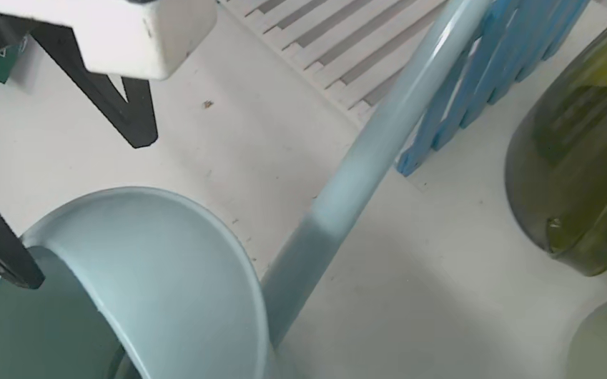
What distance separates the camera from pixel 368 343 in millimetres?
385

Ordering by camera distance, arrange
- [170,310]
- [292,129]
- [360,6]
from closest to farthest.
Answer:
[170,310] < [292,129] < [360,6]

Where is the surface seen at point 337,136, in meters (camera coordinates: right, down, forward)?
(0.027, -0.046, 0.457)

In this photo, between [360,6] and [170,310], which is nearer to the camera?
[170,310]

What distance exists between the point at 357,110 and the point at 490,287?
17.0cm

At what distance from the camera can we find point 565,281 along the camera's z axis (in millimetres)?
424

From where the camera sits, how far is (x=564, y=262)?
15.37 inches

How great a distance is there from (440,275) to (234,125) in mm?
205

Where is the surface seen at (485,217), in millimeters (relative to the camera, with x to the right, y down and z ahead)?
(139, 18, 442)

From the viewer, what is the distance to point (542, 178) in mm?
397

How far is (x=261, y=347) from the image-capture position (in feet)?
0.592

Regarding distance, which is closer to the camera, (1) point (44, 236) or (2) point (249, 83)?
(1) point (44, 236)

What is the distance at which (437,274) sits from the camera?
0.415 metres

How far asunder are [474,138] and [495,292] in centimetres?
13.1

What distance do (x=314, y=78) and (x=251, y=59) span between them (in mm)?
67

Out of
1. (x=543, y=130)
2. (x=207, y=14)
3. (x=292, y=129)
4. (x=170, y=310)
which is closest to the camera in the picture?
(x=207, y=14)

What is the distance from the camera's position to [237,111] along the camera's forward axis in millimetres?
463

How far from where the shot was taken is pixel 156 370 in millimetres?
150

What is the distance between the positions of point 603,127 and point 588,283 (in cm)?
13.1

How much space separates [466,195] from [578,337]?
116 millimetres

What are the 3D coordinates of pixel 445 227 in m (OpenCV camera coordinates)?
(0.107, 0.026, 0.433)

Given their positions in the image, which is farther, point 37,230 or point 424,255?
point 424,255

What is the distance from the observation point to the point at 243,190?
0.427 m
